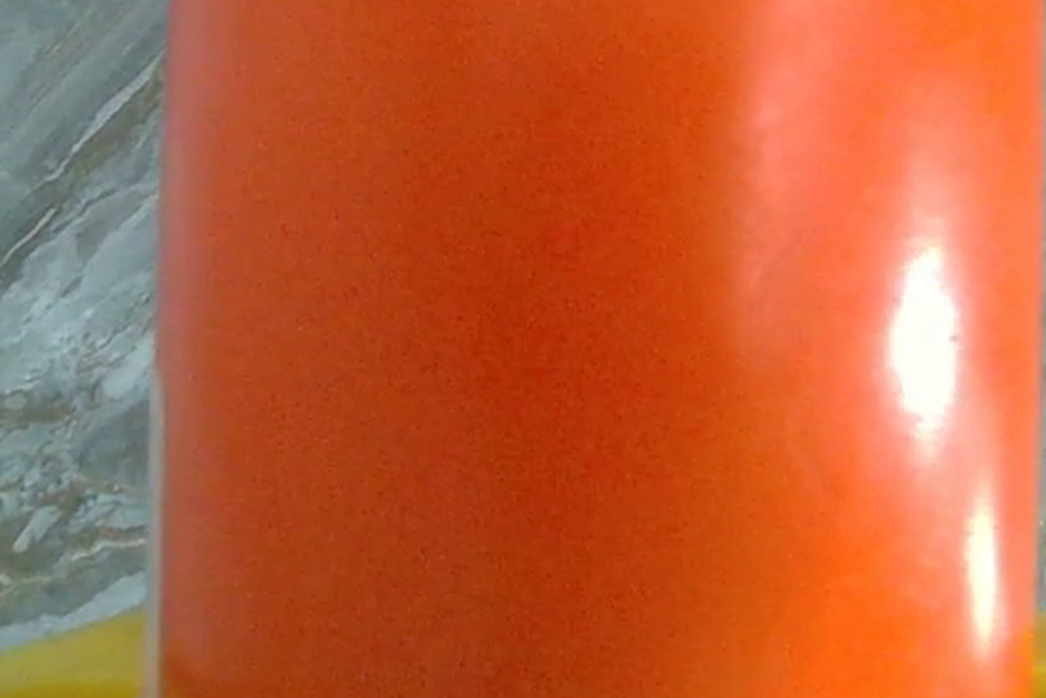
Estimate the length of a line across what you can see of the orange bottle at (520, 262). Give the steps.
Real size ≈ 5.2 cm
Edges: (164, 258), (1039, 268)
Apparent size = √((1039 - 164)² + (268 - 258)²) = 875 px
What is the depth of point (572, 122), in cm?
4.8
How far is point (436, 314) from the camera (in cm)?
4.9
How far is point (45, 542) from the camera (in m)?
0.303
